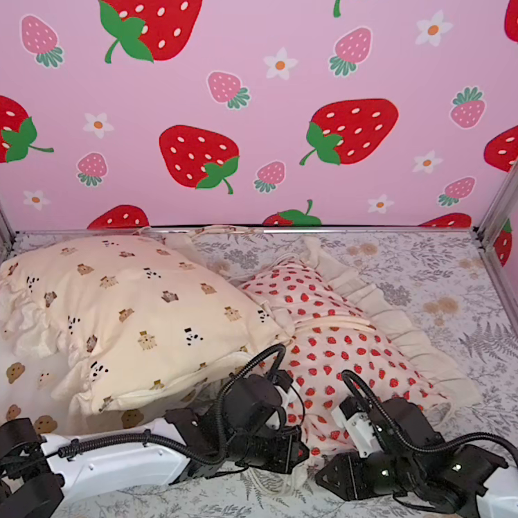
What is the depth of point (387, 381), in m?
0.920
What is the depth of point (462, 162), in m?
1.135
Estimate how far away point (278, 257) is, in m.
1.195
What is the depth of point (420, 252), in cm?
121.3
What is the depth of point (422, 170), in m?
1.151
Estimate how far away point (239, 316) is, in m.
0.881
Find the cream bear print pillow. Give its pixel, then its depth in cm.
(122, 323), 79.5 cm
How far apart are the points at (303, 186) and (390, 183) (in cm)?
20.4
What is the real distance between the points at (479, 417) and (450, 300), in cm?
28.3
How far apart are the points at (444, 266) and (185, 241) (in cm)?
61.2
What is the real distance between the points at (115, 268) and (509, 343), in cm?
81.5
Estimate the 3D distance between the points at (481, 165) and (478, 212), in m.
0.151
